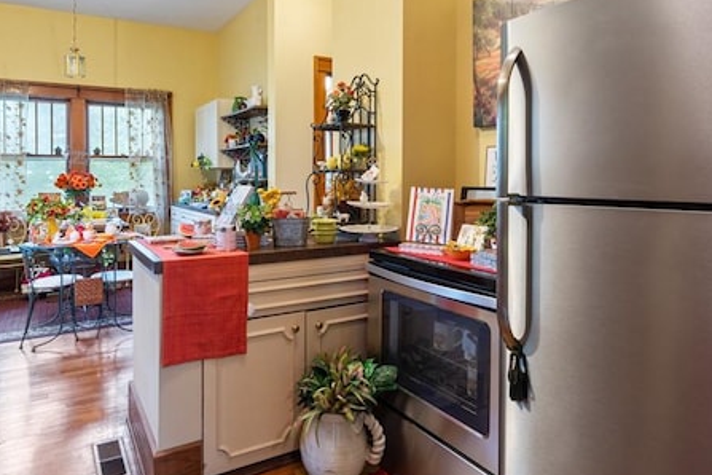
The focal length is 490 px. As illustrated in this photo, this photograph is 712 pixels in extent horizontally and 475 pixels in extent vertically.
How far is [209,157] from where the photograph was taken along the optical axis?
18.9 ft

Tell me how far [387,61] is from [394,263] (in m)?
1.09

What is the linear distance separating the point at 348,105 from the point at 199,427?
1714 millimetres

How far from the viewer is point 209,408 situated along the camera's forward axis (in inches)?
79.1

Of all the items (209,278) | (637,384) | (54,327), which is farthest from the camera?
(54,327)

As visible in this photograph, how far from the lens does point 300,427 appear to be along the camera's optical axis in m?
2.27

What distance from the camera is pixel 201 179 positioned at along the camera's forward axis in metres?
6.40

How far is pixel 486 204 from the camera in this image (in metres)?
2.24

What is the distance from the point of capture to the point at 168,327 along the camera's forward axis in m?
1.85

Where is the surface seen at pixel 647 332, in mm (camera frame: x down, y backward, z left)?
(193, -1100, -603)

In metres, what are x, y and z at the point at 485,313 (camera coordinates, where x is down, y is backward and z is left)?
(0.25, -1.71, -0.43)

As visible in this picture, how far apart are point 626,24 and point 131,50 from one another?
20.2 feet

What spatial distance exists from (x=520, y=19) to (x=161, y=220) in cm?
560

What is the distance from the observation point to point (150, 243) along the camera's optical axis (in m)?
2.26

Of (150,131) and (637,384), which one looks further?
(150,131)

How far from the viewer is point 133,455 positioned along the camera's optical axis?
2.30 meters

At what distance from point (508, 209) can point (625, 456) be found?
62 centimetres

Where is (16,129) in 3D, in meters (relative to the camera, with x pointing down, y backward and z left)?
(-1.25, -5.29, 3.97)

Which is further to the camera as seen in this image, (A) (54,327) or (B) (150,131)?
(B) (150,131)

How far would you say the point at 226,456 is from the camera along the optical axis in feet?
6.84

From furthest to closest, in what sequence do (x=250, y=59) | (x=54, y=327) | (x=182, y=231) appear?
(x=250, y=59) → (x=54, y=327) → (x=182, y=231)

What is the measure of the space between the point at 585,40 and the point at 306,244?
1.45m

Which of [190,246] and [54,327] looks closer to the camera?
[190,246]
